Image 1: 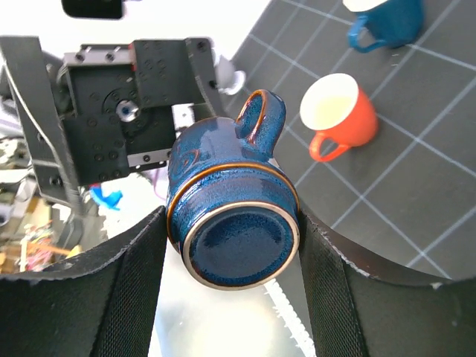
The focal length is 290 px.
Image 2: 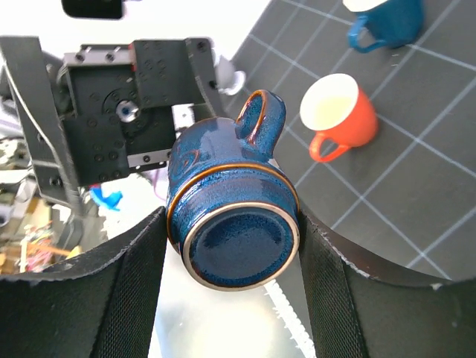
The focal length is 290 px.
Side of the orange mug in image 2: right.
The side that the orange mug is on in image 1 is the right.
